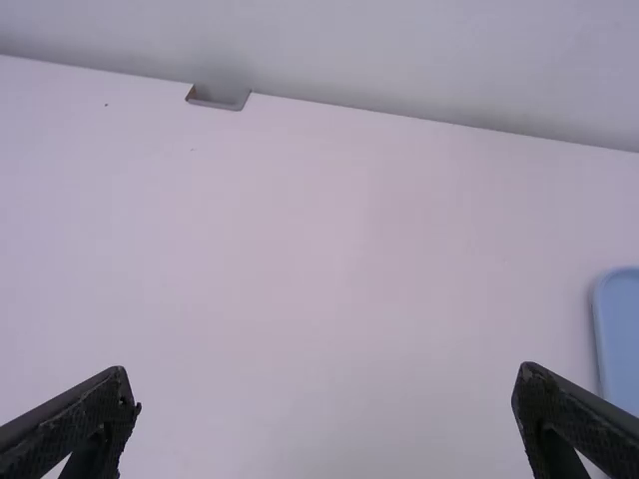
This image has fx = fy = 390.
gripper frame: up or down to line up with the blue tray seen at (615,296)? down
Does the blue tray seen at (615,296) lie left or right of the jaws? right
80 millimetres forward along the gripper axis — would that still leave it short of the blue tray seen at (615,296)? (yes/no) yes
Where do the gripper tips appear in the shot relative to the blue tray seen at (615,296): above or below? below
